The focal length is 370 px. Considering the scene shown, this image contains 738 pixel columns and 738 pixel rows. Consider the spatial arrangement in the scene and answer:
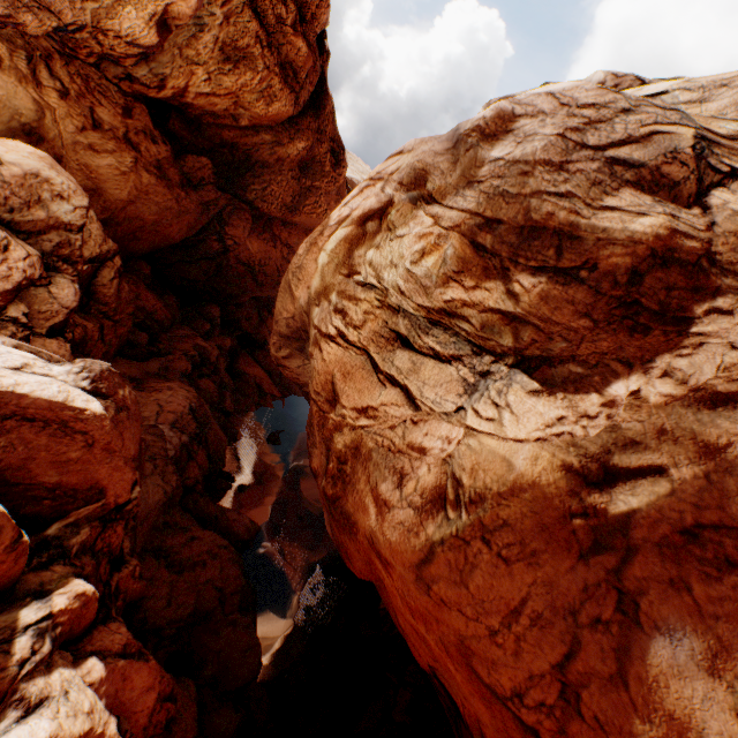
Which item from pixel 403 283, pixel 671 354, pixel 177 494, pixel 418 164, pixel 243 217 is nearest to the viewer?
pixel 671 354

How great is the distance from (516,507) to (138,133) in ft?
103

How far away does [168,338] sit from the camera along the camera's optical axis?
3128 cm

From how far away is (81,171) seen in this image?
23000 mm

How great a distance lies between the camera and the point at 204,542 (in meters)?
18.4

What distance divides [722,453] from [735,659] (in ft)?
13.0

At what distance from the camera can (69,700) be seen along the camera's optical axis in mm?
7418

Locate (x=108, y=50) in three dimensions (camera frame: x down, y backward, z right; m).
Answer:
(-16.01, -18.53, -13.06)

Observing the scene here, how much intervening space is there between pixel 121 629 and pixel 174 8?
81.6 feet

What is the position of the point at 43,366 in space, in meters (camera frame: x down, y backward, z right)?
(-0.07, -9.07, -8.01)

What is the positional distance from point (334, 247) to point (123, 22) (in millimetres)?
14882

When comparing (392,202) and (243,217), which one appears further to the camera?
(243,217)

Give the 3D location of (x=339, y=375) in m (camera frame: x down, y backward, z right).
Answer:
(0.23, -13.34, -1.06)

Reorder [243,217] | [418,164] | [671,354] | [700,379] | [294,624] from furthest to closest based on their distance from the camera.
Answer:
[243,217] > [294,624] > [418,164] > [671,354] > [700,379]

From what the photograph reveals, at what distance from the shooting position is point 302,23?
21.8m

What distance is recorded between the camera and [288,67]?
74.6 ft

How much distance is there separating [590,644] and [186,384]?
97.0 feet

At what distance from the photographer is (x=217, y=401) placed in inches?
1298

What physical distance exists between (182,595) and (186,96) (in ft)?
89.0

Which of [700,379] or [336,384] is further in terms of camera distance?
[336,384]

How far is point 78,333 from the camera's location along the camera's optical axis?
21438 millimetres

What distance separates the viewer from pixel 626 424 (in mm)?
9172

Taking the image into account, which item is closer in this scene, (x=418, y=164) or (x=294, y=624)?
(x=418, y=164)
